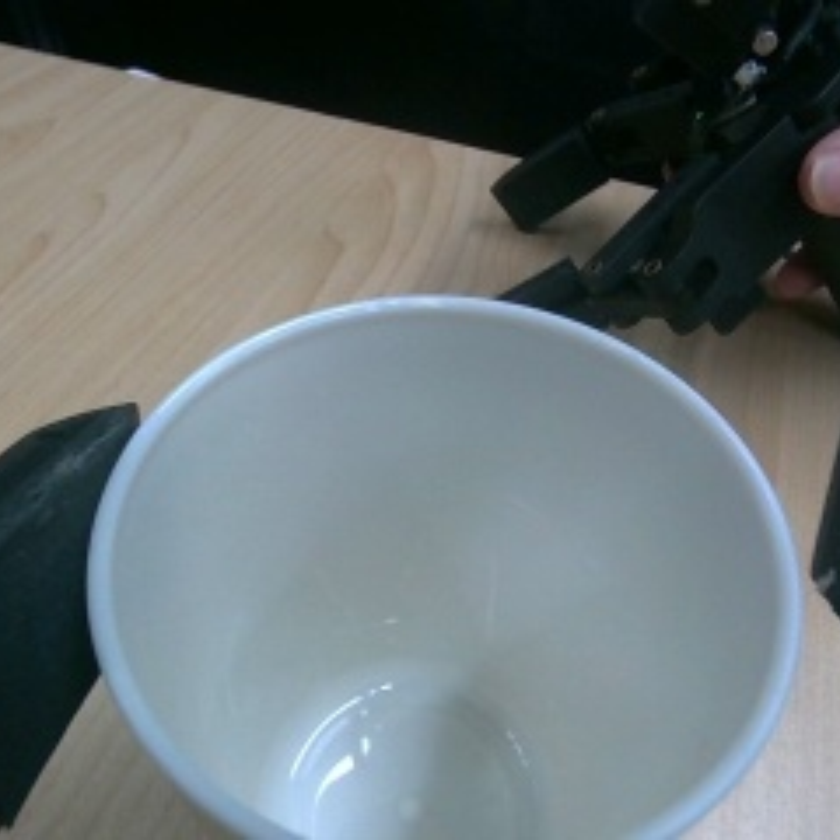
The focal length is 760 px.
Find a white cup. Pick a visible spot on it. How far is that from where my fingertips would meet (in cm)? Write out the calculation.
Where the fingertips would meet: at (477, 470), depth ≈ 11.4 cm
White cup: at (446, 572), depth ≈ 11.9 cm
Forward = object depth - fingertip depth = 11.9 - 11.4 = 0.5 cm
Right of the fingertips ≈ -0.4 cm
Down from the fingertips ≈ 1.6 cm
Total distance = √(forward² + right² + down²) = √(0.5² + (-0.4)² + 1.6²) = 1.7 cm
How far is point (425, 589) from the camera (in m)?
0.12
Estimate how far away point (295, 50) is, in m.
1.19
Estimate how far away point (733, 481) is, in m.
0.08
